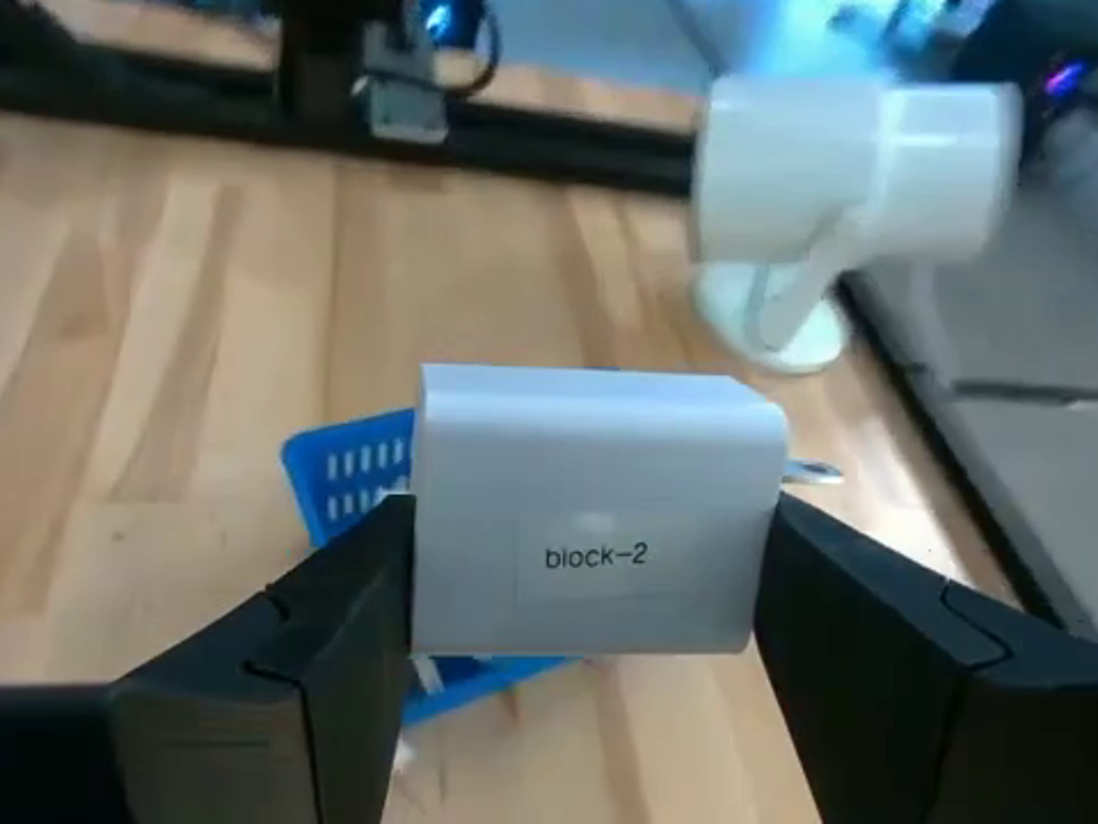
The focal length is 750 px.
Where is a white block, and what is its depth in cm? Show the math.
Location: (593, 539)
Edge pixels: (414, 509), (771, 515)
Apparent size = √((771 - 414)² + (515 - 509)²) = 357 px
Actual size ≈ 4.5 cm
Depth = focal length × actual size / apparent size = 750 × 4.5 / 357 = 9.5 cm
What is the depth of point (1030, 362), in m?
2.043
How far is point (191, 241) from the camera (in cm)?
41.7
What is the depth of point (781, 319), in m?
0.440
